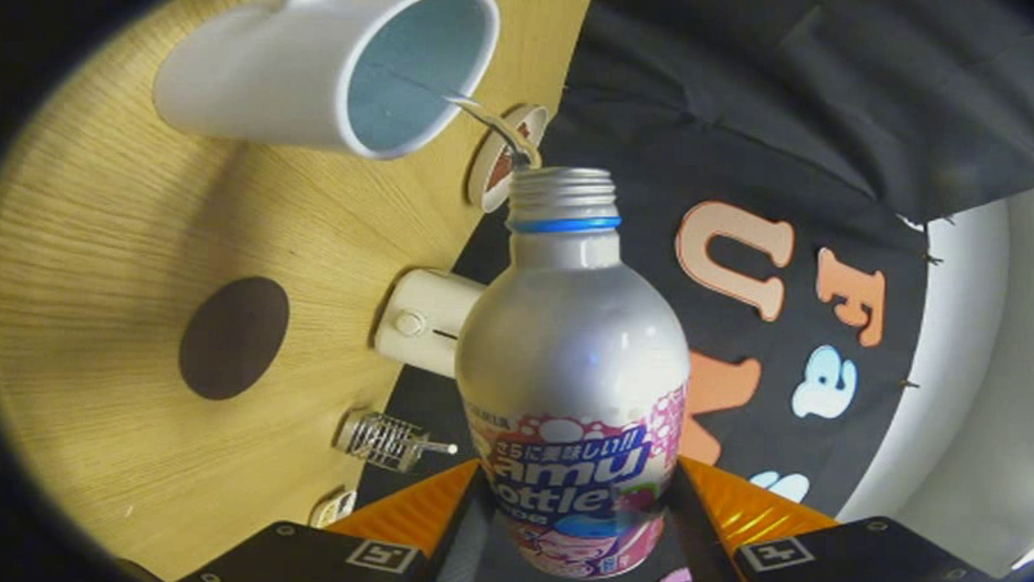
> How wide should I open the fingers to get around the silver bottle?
Close to 6.0 centimeters.
